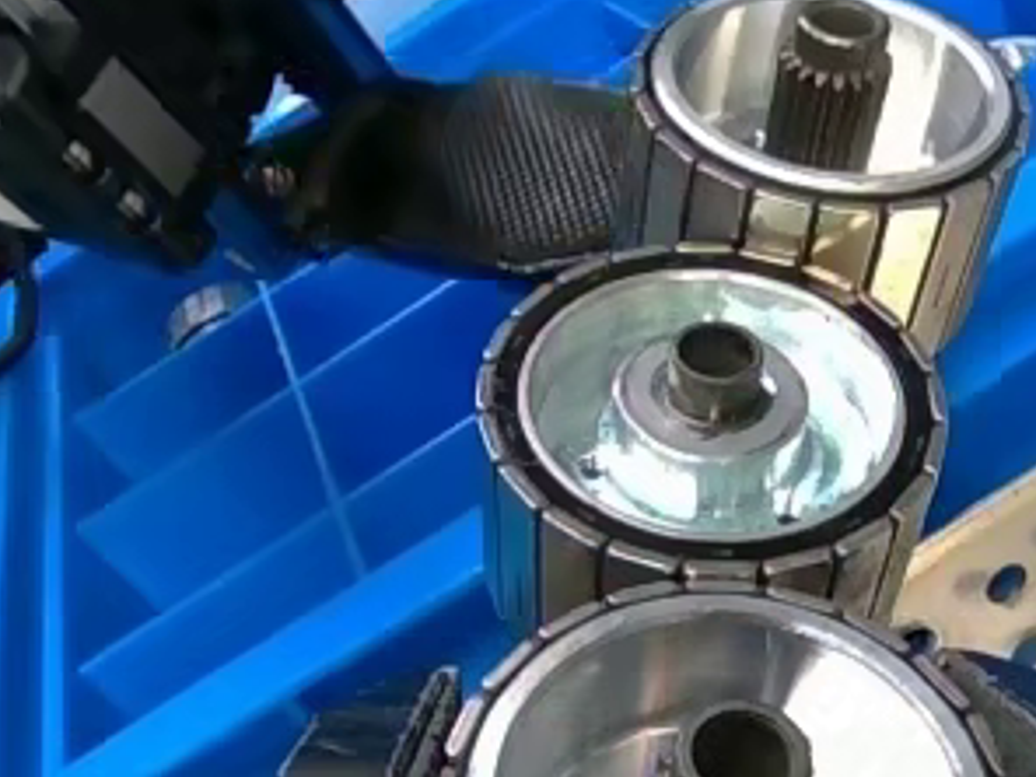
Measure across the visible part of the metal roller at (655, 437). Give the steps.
Actual size ≈ 3.5 cm
Edge pixels: (489, 444), (943, 426)
Apparent size = √((943 − 489)² + (444 − 426)²) = 454 px
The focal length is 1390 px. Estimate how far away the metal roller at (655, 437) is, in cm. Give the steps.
Distance = focal length × actual size / apparent size = 1390 × 3.5 / 454 = 10.7 cm
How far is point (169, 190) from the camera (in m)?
0.169
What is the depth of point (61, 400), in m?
0.337
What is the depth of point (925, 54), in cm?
12.8
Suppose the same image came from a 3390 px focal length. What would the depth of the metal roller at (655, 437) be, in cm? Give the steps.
Distance = focal length × actual size / apparent size = 3390 × 3.5 / 454 = 26.1 cm
